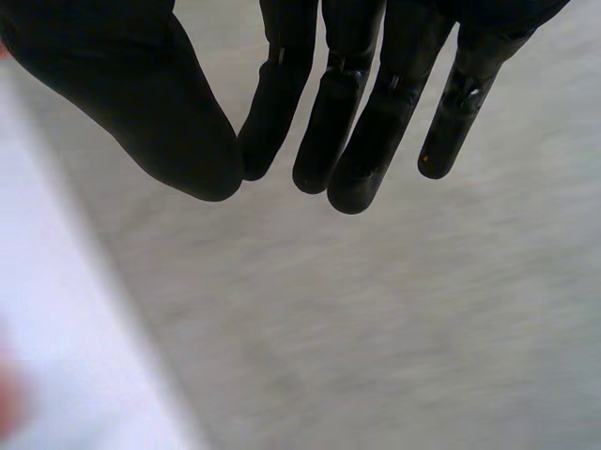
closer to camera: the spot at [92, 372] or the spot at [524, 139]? The spot at [92, 372].
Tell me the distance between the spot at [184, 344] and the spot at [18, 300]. Best guess: 25.6 cm.
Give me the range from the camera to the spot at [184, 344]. I'd say 59.8 cm.
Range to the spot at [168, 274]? About 61.5 cm from the camera.
